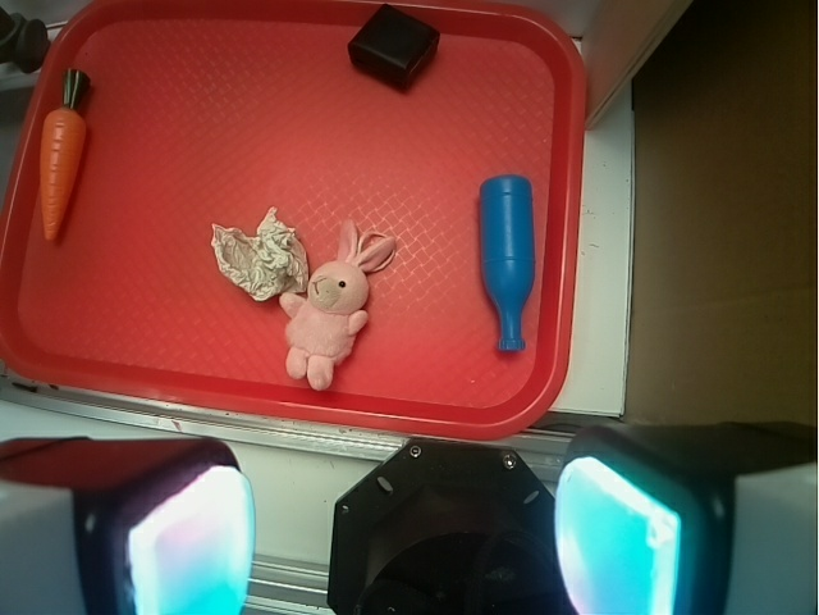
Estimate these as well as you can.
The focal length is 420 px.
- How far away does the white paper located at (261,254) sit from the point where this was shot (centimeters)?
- 26.0 centimeters.
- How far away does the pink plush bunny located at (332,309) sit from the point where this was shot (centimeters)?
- 25.4 centimeters.
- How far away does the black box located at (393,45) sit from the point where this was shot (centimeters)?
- 27.9 centimeters.
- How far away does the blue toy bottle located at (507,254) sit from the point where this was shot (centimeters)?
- 25.7 centimeters.
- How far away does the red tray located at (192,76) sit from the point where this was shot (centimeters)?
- 30.4 centimeters.
